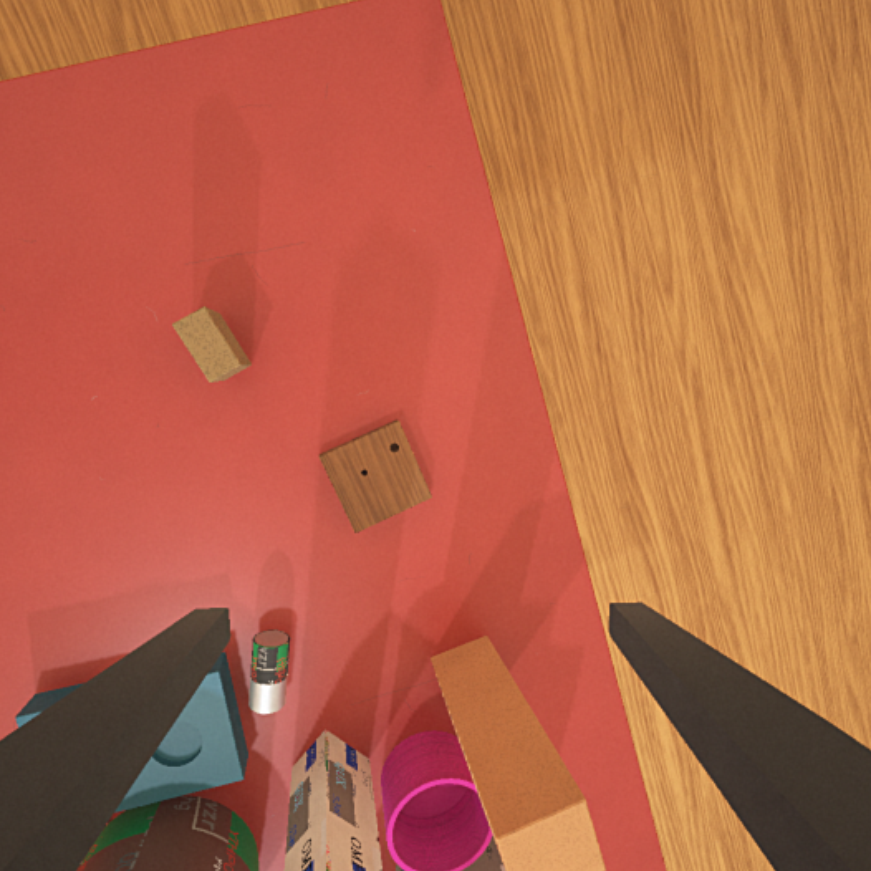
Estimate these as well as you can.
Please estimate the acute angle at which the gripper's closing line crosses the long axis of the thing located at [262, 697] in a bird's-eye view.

83°

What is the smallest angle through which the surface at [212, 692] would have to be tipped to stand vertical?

89°

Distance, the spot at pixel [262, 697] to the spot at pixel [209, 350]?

24 centimeters

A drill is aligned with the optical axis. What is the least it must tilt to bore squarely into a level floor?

14°

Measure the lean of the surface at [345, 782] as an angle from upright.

0°

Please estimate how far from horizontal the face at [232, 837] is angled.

84°

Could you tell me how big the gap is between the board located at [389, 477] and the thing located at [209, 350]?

8 centimeters

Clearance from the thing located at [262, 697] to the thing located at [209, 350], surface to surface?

18 centimeters

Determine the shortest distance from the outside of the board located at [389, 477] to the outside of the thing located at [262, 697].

9 centimeters

